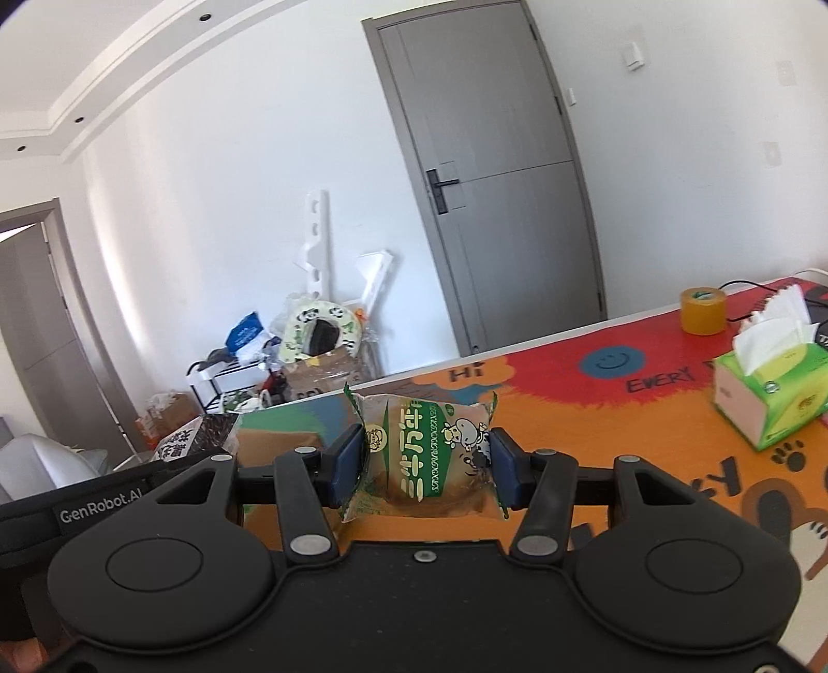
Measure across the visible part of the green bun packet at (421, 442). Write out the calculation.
Physical span ≈ 3.9 cm
Edge pixels: (420, 399), (423, 517)
Apparent span = √((423 − 420)² + (517 − 399)²) = 118 px
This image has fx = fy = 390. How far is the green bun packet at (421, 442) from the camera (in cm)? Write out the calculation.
Distance = focal length × physical span / apparent span = 390 × 3.9 / 118 = 12.9 cm
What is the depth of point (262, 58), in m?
1.540
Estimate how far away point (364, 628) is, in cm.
3.9
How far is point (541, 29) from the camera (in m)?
1.419
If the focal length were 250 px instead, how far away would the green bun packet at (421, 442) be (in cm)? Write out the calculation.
Distance = focal length × physical span / apparent span = 250 × 3.9 / 118 = 8.3 cm
